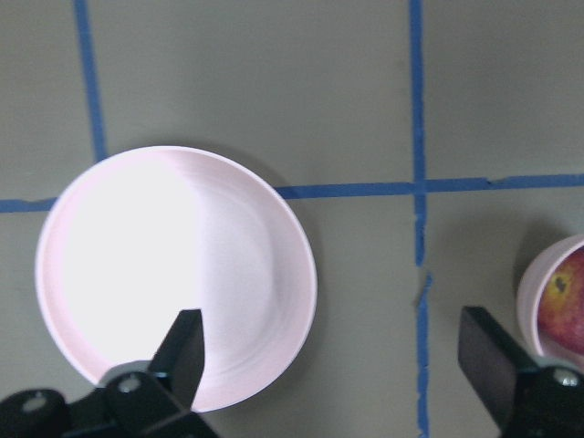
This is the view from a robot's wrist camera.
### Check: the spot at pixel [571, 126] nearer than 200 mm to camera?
Nope.

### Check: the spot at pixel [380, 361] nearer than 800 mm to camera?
Yep.

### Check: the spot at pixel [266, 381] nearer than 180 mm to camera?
Nope.

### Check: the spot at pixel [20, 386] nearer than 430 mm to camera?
Yep.

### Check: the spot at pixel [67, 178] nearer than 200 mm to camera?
Nope.

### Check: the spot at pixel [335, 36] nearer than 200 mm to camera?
Nope.

